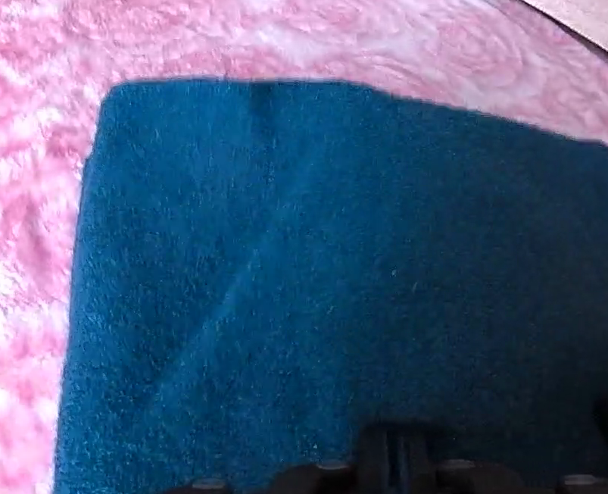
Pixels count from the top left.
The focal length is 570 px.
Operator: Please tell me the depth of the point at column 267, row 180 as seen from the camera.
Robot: The point at column 267, row 180 sits about 0.213 m away.
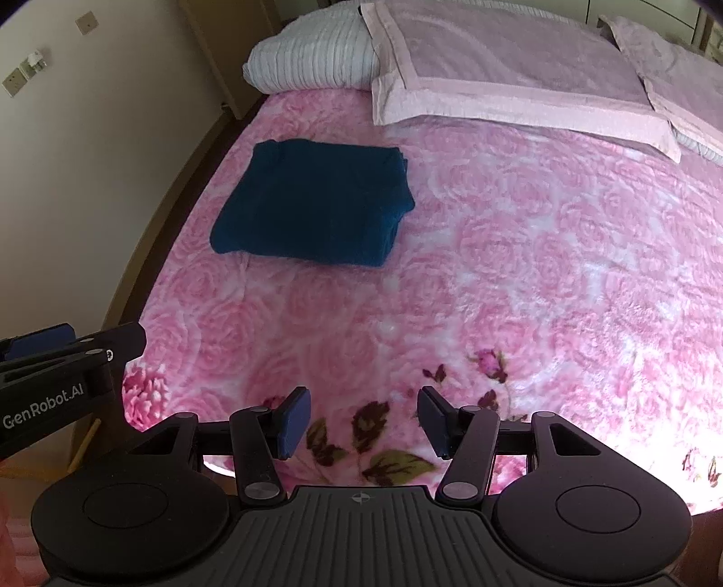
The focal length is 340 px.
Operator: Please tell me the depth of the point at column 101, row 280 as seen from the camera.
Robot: The point at column 101, row 280 sits about 1.076 m away.
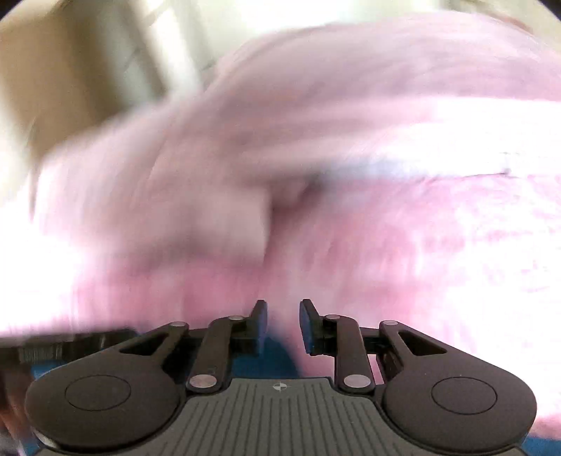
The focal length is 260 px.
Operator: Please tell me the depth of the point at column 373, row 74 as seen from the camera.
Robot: The point at column 373, row 74 sits about 0.216 m away.
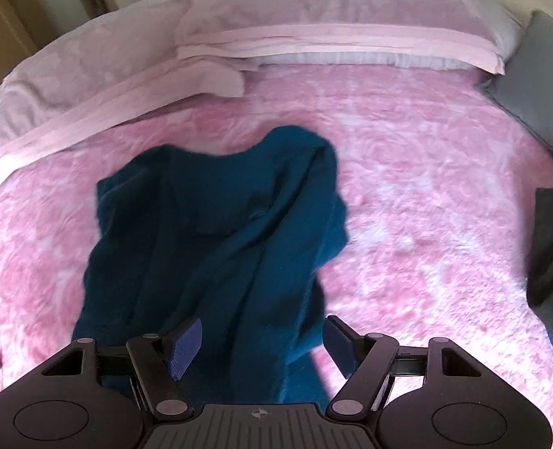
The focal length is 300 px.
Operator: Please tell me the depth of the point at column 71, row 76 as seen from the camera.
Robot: The point at column 71, row 76 sits about 0.538 m away.
